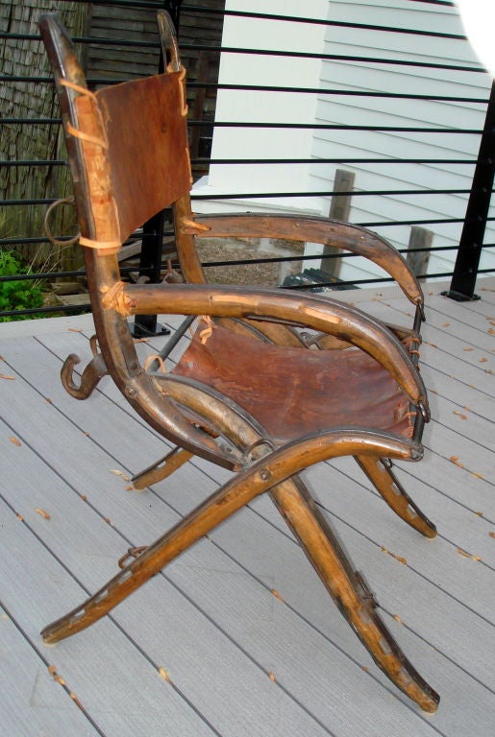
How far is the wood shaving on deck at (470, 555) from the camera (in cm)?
201.8
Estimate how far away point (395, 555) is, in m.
1.982
